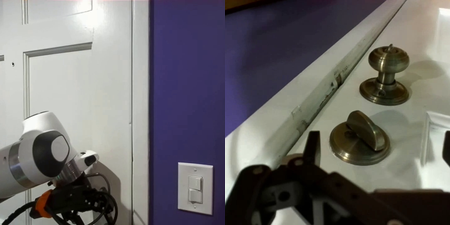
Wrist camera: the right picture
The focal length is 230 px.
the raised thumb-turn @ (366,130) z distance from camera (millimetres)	220
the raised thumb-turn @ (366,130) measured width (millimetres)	20
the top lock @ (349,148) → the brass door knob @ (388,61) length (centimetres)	13
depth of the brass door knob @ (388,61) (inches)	11
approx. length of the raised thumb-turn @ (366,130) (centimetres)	5
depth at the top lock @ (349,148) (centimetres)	22
